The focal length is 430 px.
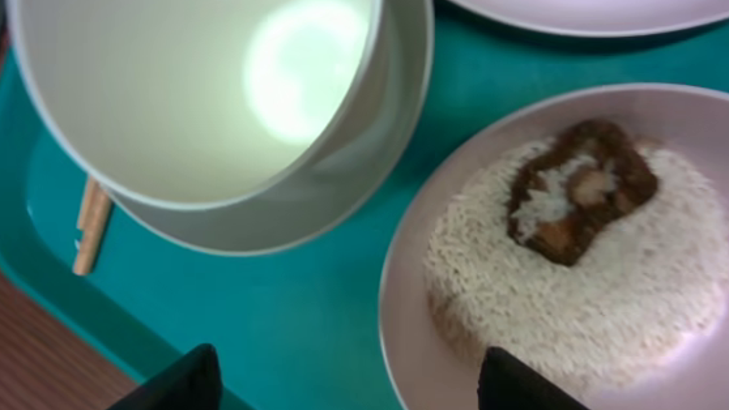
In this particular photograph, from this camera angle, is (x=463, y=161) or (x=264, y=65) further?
(x=264, y=65)

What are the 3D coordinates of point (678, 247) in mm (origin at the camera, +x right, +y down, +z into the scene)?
(103, 14, 142)

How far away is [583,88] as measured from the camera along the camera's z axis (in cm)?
14.8

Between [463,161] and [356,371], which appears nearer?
[463,161]

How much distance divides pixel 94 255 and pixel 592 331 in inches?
8.40

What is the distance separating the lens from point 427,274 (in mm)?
159

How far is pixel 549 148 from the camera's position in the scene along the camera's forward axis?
0.141 metres

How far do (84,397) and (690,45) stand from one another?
0.300 m

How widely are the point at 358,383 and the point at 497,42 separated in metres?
0.144

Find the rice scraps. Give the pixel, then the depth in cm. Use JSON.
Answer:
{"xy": [587, 268], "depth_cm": 14.6}

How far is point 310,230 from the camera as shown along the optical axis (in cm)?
12.4

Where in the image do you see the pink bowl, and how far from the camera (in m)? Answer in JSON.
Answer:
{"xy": [717, 131], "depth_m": 0.119}

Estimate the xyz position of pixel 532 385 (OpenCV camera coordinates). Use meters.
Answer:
(0.029, 0.031, 0.073)

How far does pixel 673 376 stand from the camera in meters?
0.147

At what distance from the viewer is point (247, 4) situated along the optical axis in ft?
0.516

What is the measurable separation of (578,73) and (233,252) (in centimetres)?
12.9

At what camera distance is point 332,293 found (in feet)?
0.577

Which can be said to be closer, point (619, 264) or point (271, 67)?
point (619, 264)

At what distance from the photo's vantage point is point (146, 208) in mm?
140
